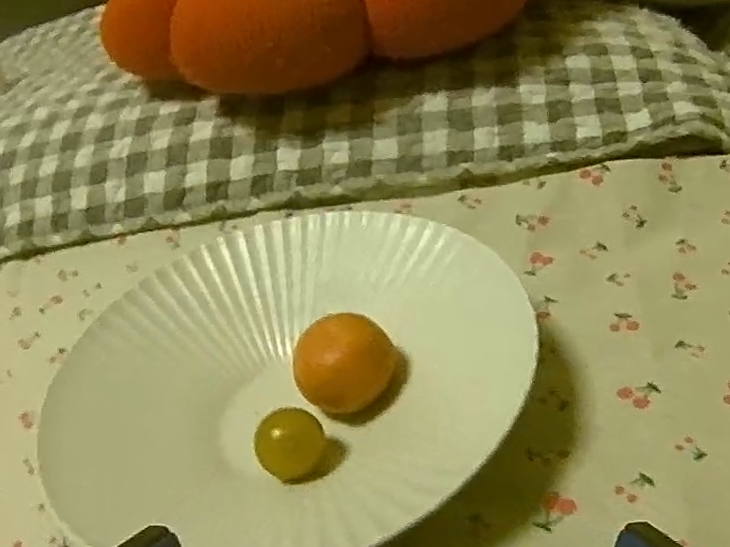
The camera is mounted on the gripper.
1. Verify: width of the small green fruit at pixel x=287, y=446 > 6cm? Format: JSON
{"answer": false}
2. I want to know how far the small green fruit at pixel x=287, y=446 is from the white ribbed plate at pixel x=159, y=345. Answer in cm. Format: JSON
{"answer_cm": 10.4}
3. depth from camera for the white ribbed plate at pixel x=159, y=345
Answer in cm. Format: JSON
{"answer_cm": 34.2}
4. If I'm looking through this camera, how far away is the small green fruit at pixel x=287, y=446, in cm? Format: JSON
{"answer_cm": 27.8}
